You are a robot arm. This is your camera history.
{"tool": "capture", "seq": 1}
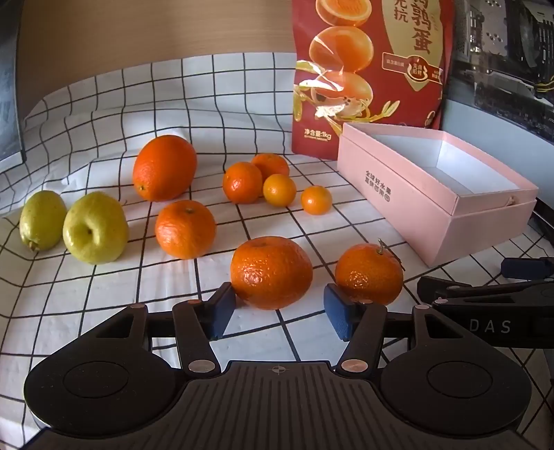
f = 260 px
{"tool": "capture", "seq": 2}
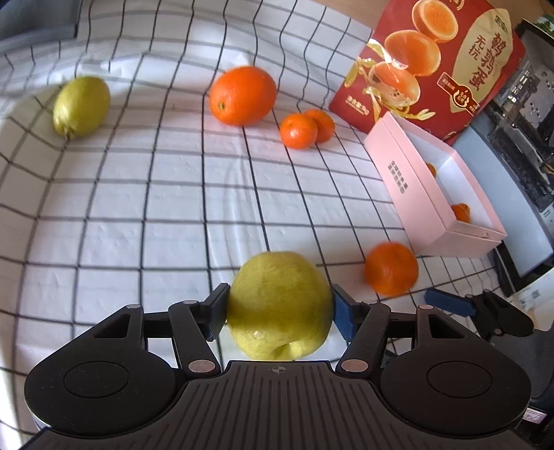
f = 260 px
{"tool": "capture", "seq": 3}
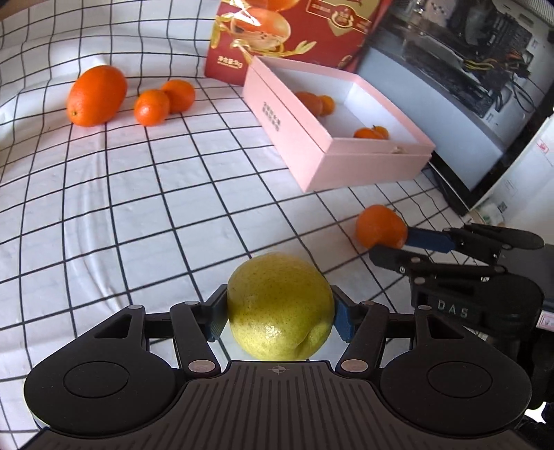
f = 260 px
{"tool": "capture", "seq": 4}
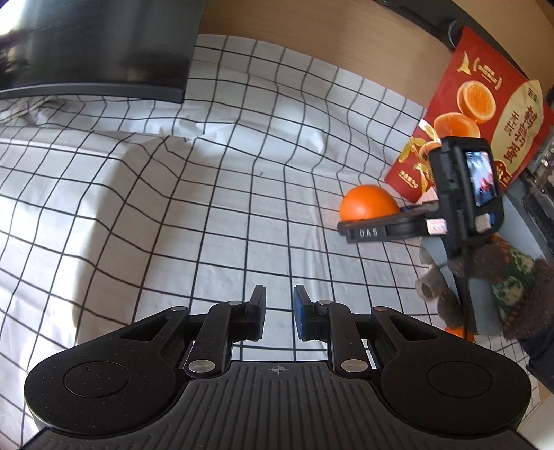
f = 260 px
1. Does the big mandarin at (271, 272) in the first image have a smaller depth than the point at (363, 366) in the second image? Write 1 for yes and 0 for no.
0
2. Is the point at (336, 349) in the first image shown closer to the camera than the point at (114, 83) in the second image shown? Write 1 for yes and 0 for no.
1
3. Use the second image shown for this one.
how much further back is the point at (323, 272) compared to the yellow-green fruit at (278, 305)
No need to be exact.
99 mm
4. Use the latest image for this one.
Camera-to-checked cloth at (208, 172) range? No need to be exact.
335 mm
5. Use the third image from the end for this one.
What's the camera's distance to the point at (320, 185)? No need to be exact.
270 mm
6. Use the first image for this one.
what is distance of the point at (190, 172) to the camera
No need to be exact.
250 mm
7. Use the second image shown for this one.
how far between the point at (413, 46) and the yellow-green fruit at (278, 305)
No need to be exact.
390 mm
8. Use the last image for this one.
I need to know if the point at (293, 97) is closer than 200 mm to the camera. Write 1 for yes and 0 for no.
0
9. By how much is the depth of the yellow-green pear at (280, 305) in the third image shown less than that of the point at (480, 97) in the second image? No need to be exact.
194 mm
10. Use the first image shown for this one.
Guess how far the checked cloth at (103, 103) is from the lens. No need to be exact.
299 mm
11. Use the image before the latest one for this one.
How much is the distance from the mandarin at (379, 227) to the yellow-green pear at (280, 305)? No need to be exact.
136 mm
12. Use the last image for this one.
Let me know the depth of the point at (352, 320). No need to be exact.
84 mm
